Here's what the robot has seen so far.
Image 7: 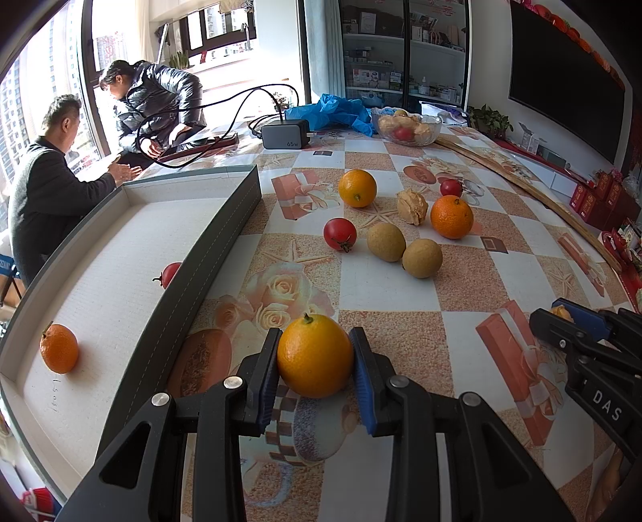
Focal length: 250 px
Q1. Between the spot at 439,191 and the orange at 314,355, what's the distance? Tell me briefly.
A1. Close to 235mm.

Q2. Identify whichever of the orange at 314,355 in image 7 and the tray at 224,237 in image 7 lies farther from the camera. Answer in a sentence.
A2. That's the tray.

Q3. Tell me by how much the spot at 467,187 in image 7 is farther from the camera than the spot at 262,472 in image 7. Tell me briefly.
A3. 165mm.

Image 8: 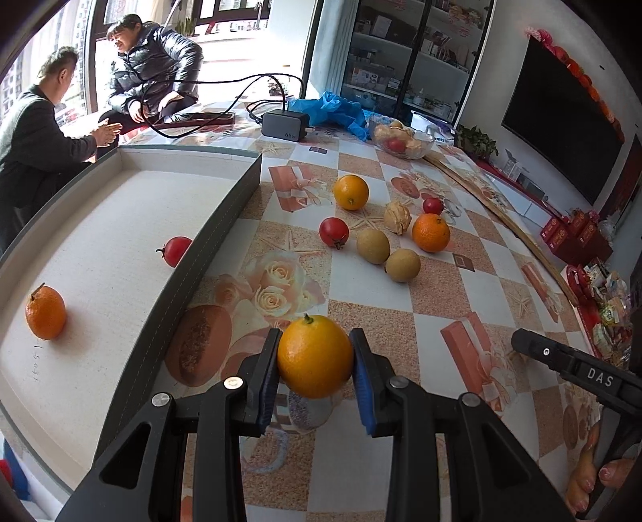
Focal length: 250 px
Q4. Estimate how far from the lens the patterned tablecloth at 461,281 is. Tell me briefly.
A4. Depth: 202mm.

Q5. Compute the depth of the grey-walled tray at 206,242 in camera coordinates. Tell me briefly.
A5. 147mm, roughly.

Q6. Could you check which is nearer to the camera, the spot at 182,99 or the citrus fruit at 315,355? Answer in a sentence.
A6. The citrus fruit at 315,355 is closest.

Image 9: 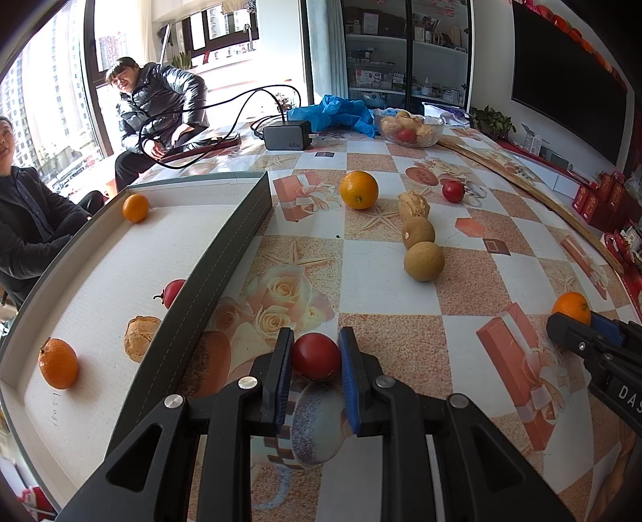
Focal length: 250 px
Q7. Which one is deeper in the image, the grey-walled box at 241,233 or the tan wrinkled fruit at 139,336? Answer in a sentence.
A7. The grey-walled box, it's more distant.

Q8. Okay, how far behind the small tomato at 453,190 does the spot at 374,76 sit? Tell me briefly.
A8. Around 1102mm deeper.

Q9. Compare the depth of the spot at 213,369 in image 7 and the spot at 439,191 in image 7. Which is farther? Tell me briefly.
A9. The spot at 439,191 in image 7, I'd say.

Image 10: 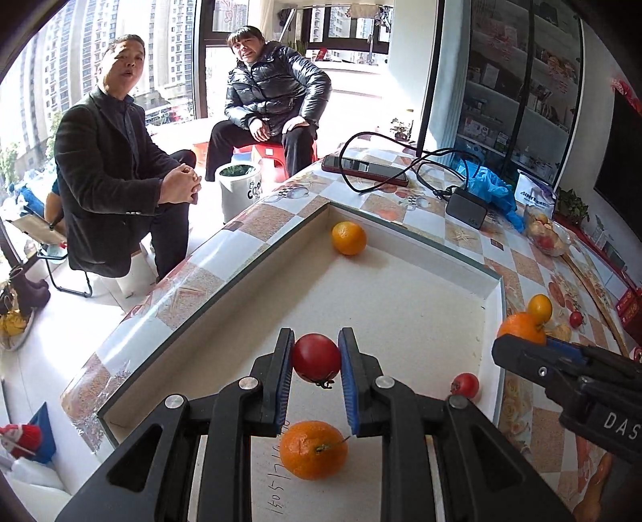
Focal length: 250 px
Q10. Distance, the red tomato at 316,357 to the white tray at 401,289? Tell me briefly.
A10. Estimated: 144mm.

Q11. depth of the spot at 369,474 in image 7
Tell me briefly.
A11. About 80mm from the camera.

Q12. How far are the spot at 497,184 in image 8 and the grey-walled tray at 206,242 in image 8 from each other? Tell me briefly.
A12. 2329mm

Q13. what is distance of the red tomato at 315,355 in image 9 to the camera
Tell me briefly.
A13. Close to 106mm.

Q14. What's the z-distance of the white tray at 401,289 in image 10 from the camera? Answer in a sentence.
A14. It's 224mm away.

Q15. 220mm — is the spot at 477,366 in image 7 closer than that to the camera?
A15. Yes.

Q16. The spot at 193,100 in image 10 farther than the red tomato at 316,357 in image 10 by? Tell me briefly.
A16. Roughly 1330mm.

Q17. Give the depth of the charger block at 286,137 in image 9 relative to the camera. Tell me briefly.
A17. About 323mm from the camera.

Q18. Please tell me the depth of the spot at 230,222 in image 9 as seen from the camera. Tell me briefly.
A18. About 151mm from the camera.

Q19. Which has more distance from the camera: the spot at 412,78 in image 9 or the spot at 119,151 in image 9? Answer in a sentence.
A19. The spot at 412,78 in image 9 is more distant.

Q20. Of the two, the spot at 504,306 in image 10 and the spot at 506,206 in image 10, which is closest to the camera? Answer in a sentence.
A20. Pretty sure it's the spot at 504,306 in image 10.

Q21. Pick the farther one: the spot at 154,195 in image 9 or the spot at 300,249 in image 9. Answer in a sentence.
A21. It's the spot at 154,195 in image 9.

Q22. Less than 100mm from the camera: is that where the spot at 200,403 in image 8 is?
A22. Yes.

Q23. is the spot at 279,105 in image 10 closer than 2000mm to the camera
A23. Yes.

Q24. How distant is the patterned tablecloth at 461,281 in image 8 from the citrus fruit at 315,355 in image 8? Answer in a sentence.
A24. It's about 178mm.

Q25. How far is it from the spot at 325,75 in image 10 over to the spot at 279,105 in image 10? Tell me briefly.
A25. About 291mm.

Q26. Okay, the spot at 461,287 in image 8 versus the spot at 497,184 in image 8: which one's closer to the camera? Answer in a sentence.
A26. That's the spot at 461,287 in image 8.

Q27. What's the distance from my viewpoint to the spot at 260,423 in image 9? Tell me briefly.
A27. 65mm from the camera.

